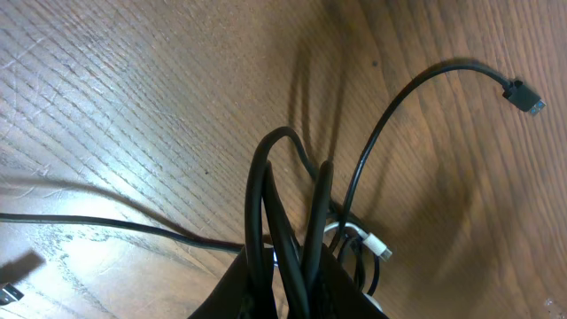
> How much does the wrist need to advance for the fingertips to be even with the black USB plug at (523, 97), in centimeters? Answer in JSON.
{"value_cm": 16}
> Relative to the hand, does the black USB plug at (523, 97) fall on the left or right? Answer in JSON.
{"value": "right"}
